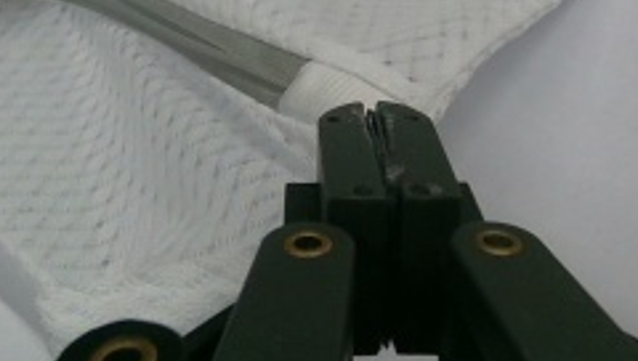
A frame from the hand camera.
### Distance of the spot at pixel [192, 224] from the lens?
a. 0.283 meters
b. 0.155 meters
b.

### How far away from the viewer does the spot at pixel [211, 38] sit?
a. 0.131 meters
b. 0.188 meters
b.

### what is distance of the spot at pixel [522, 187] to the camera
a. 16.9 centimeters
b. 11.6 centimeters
a.

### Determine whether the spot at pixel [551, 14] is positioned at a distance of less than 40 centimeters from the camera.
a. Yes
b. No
a.

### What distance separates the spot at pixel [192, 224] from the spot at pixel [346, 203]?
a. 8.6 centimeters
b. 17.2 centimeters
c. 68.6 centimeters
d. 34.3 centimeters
a.

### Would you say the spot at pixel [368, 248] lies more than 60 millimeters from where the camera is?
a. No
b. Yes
b.

